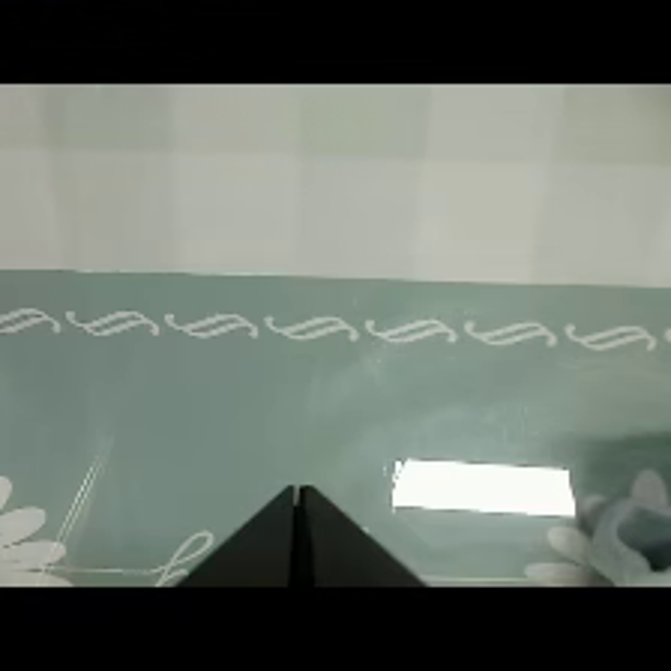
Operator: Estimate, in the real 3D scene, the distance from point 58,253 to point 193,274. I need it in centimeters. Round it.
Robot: 5 centimeters
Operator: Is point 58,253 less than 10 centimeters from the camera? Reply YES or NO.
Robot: NO
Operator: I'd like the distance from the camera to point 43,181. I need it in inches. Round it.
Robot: 9 inches
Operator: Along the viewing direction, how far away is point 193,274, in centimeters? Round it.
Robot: 24 centimeters
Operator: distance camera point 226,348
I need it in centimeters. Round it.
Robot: 26 centimeters
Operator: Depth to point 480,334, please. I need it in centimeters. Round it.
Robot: 26 centimeters
